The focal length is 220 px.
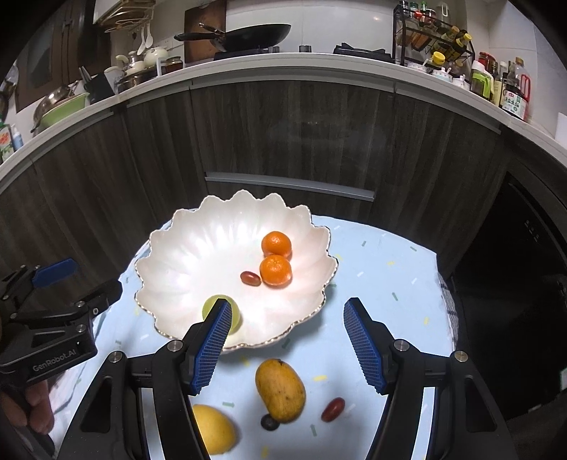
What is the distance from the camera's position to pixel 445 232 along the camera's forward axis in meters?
0.612

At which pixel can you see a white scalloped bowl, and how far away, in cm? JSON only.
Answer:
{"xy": [199, 255], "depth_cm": 35.4}

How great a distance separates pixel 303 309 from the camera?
0.250 metres

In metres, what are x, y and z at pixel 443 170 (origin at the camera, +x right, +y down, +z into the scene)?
(0.456, -0.180, 0.496)

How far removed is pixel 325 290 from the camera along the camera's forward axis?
0.312 metres

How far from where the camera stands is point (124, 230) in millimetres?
793

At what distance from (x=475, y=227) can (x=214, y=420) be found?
83.6cm

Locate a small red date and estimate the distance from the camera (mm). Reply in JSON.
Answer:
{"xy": [251, 278], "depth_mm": 307}

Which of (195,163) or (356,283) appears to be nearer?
(356,283)

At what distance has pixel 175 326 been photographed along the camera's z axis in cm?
22.8

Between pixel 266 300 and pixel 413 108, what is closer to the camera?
pixel 266 300

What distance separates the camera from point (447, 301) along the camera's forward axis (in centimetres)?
27.0

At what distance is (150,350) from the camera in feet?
0.747

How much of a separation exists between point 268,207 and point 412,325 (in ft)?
0.987

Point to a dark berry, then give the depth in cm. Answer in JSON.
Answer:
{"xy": [268, 423], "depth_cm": 16.4}

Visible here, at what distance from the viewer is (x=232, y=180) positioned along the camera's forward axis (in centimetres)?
72.7

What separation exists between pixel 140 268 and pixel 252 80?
1.738 ft

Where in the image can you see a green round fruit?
(235, 314)

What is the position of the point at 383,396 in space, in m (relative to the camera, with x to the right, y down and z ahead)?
(0.118, 0.194, 0.182)

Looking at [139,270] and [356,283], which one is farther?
[356,283]

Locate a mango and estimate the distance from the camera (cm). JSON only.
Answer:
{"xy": [280, 389], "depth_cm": 18.0}

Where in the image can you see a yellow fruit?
(215, 427)

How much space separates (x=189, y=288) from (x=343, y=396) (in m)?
0.262
